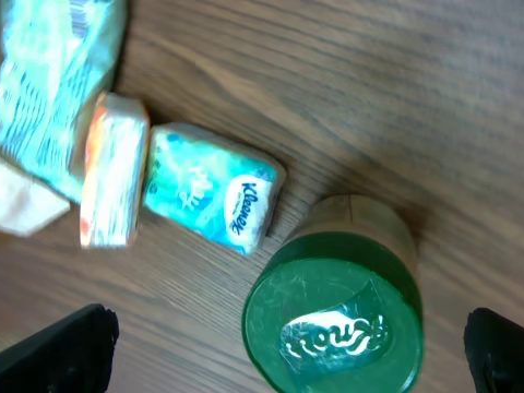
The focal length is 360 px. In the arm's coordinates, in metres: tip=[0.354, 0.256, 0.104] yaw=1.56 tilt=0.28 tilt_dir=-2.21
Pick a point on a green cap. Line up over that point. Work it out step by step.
Green cap: at (333, 333)
Where the gripper would land: (313, 280)
Offset right in the image ≈ 0.007 m
Offset up in the image ≈ -0.018 m
Image right, in the arm's axes = (cos(yaw), sin(yaw)) = (cos(1.56), sin(1.56)) = (0.011, 1.000)
Image up, in the arm's axes = (-sin(yaw), cos(yaw)) = (-1.000, 0.011)
Move = offset right * image right + offset up * image up = 0.007 * (0.011, 1.000) + (-0.018) * (-1.000, 0.011) = (0.018, 0.007) m
New position = tip + move = (0.354, 0.256) + (0.018, 0.007) = (0.372, 0.263) m
Distance to move = sqrt(0.018^2 + 0.007^2) = 0.019 m
Lined up already (within 0.02 m)? 0.019 < 0.02, so yes
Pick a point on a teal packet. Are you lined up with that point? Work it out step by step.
Teal packet: at (214, 181)
Where the gripper would land: (313, 280)
Offset right in the image ≈ -0.065 m
Offset up in the image ≈ 0.016 m
Image right, in the arm's axes = (cos(yaw), sin(yaw)) = (cos(1.56), sin(1.56)) = (0.011, 1.000)
Image up, in the arm's axes = (-sin(yaw), cos(yaw)) = (-1.000, 0.011)
Move = offset right * image right + offset up * image up = -0.065 * (0.011, 1.000) + 0.016 * (-1.000, 0.011) = (-0.017, -0.065) m
New position = tip + move = (0.354, 0.256) + (-0.017, -0.065) = (0.337, 0.191) m
Distance to move = sqrt((-0.017)^2 + (-0.065)^2) = 0.067 m
Lined up (within 0.02 m)? 0.067 >= 0.02, so no
